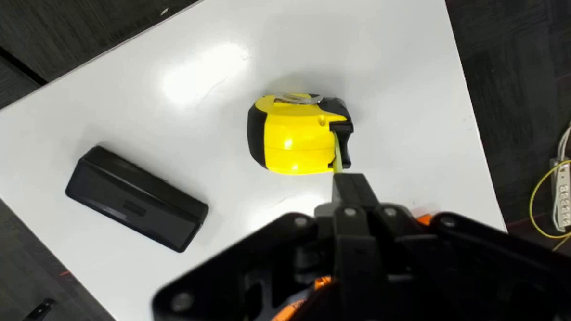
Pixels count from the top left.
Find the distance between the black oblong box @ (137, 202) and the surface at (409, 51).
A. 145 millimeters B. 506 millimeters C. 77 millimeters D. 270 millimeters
D. 270 millimeters
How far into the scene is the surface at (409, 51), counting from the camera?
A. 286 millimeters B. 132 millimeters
A. 286 millimeters
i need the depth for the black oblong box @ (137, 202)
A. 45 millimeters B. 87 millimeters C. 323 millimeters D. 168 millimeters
C. 323 millimeters
